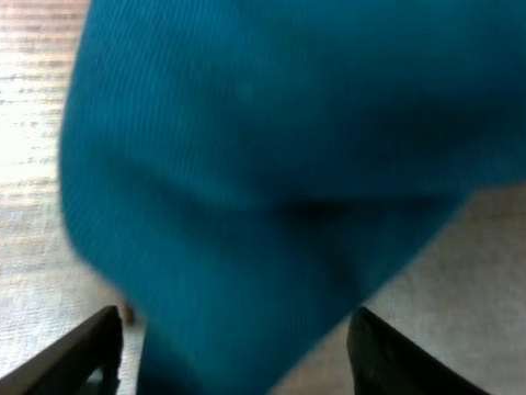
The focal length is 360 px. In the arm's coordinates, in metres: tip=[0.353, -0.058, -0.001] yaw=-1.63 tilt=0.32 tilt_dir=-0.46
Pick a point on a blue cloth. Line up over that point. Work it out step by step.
Blue cloth: pixel (289, 127)
Spot straight below the gripper: (232, 312)
Error right in the image: about 0.016 m
Error up in the image: about 0.053 m
Image right, in the arm's axes = (cos(yaw), sin(yaw)) = (cos(-1.63), sin(-1.63)) = (-0.059, -0.998)
Image up, in the arm's axes = (-sin(yaw), cos(yaw)) = (0.998, -0.059)
Move = error right * image right + error up * image up = 0.016 * (-0.059, -0.998) + 0.053 * (0.998, -0.059) = (0.052, -0.019) m
Goal = tip + move = (0.353, -0.058) + (0.052, -0.019) = (0.405, -0.077) m
Length of the move = sqrt(0.052^2 + (-0.019)^2) = 0.055 m
Lined up before moving (within 0.02 m)? 0.055 >= 0.02, so no
